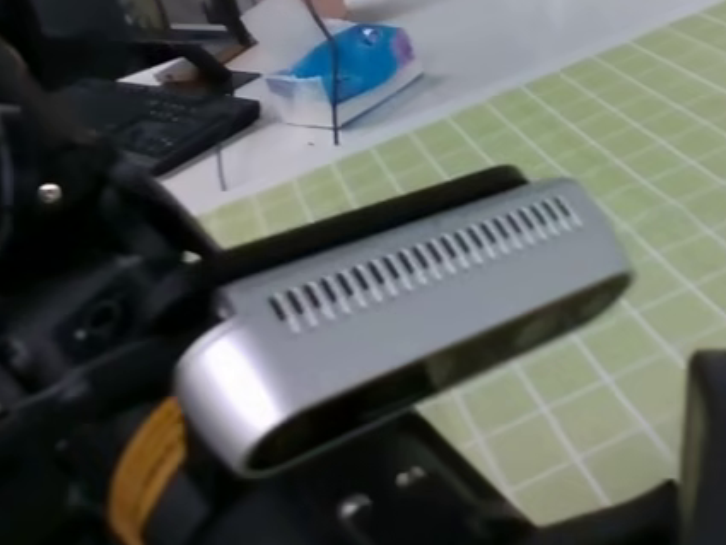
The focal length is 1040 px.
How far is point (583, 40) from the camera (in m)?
1.105
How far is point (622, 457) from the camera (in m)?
0.522
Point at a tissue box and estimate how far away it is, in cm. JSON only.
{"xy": [378, 65], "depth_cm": 112.6}
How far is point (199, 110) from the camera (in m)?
1.202
